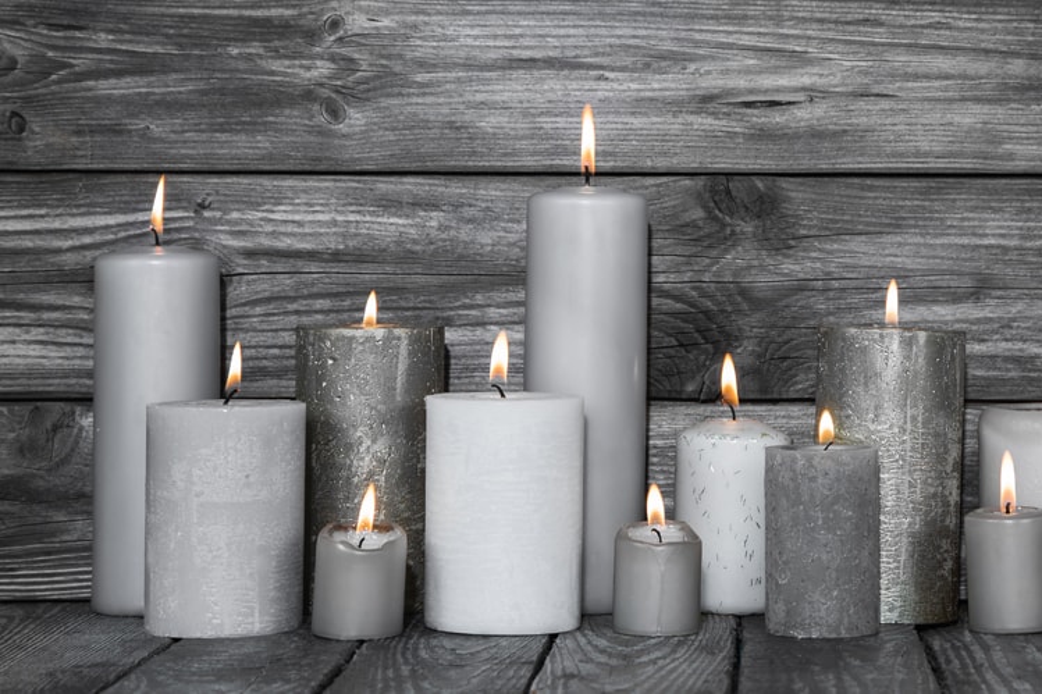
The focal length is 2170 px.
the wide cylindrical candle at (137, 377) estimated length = 0.2 m
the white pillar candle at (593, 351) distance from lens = 1.2 m
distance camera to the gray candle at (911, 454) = 1.2 m
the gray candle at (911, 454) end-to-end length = 0.2 m
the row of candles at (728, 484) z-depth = 1.2 m
